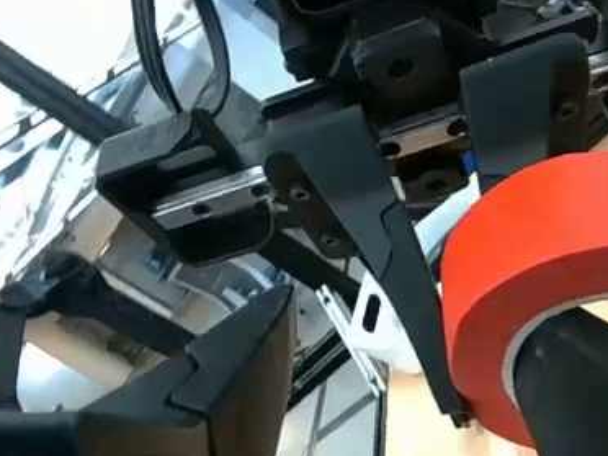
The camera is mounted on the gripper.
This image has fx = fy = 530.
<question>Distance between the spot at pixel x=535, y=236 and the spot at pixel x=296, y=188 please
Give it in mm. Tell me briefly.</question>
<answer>Best guess: 83 mm.</answer>
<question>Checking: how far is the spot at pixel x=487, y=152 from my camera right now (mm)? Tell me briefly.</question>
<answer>I'd say 121 mm.</answer>
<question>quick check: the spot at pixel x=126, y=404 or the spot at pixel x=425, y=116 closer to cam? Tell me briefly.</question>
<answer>I'd say the spot at pixel x=126, y=404.</answer>
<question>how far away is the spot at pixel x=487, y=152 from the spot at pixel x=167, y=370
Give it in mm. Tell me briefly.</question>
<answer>About 87 mm.</answer>
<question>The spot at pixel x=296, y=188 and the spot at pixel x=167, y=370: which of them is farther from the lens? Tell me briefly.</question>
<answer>The spot at pixel x=296, y=188 is farther.</answer>
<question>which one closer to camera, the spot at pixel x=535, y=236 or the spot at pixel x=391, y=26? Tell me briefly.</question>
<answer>It's the spot at pixel x=535, y=236.</answer>
